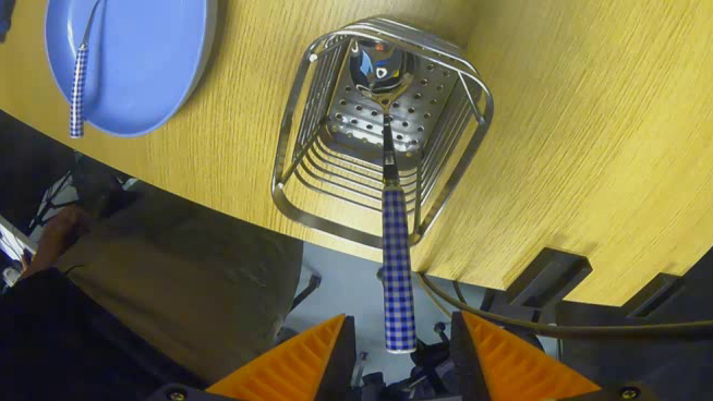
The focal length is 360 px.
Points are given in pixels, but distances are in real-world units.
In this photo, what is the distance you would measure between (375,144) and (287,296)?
0.395m

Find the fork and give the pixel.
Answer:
(80,81)

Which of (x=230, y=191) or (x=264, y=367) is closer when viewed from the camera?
(x=264, y=367)

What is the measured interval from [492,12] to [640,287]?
0.360m

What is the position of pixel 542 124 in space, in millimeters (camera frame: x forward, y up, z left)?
(211, 58, -123)

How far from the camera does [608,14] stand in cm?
15.2

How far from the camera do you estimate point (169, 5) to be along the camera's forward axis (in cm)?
19.8

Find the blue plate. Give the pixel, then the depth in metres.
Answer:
(158, 13), 0.203 metres

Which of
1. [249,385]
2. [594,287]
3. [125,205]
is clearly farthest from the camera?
[125,205]

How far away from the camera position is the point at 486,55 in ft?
0.625

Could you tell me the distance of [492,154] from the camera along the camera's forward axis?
0.234 meters

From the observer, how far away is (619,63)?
0.557 ft

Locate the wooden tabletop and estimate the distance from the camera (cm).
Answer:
[572,47], 17.3 cm

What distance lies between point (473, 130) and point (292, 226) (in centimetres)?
19.0

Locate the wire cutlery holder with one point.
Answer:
(435, 96)

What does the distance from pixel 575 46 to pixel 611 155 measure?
3.88 inches

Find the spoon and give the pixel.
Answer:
(398, 254)

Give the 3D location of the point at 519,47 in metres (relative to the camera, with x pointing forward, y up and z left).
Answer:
(0.182, 0.107, -0.097)

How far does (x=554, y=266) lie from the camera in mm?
274

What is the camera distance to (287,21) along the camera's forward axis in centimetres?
20.3

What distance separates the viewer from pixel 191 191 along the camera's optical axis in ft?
1.079

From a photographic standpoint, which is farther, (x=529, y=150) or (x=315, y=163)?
(x=315, y=163)
